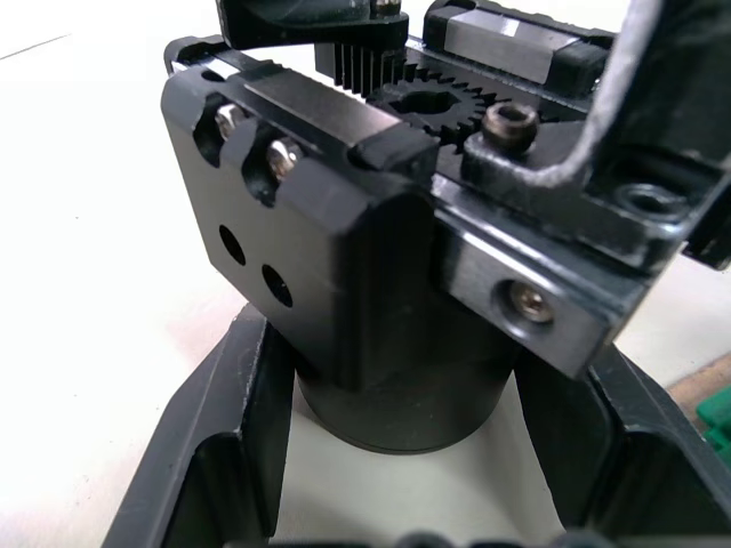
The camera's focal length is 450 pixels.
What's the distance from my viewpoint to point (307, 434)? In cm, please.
About 9.0 cm.
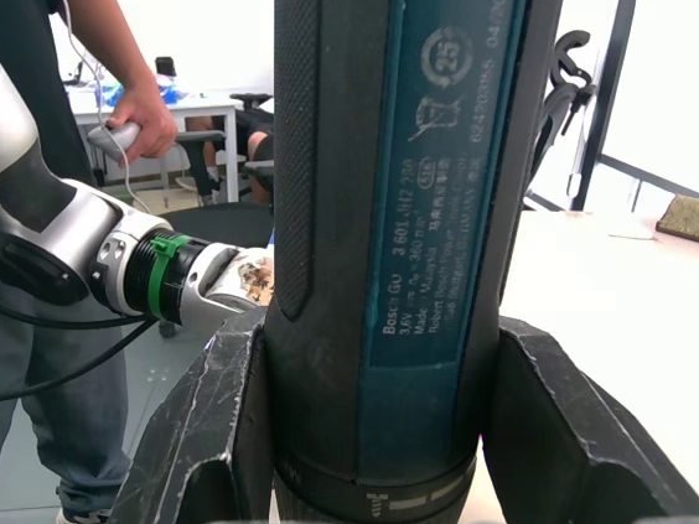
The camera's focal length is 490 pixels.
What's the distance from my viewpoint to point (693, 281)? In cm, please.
About 50.1 cm.
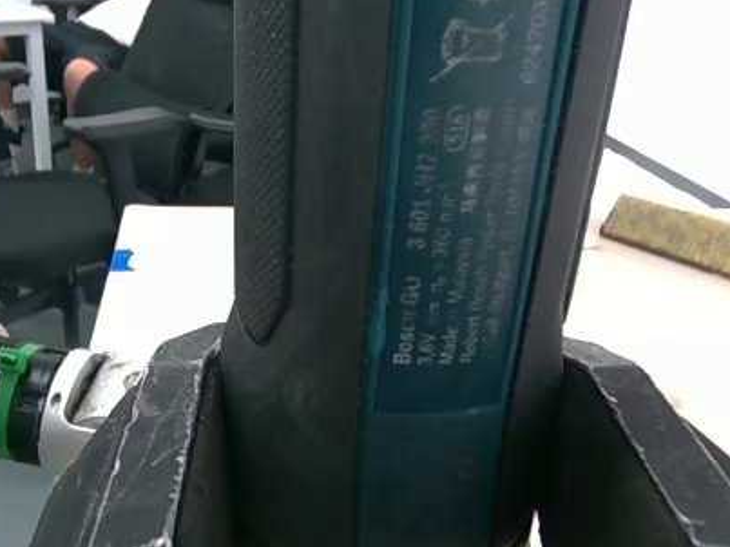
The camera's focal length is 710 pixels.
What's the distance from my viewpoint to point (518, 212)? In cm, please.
About 6.1 cm.
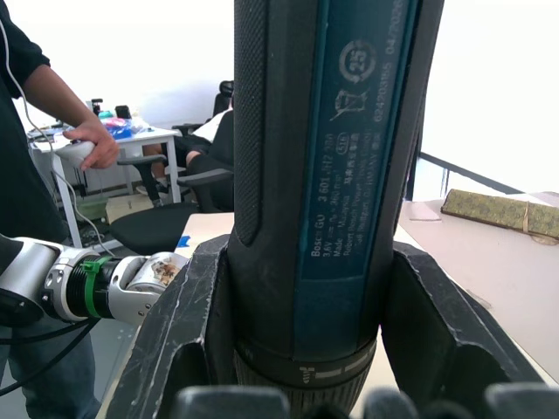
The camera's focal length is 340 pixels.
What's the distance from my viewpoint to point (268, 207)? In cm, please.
About 6.3 cm.
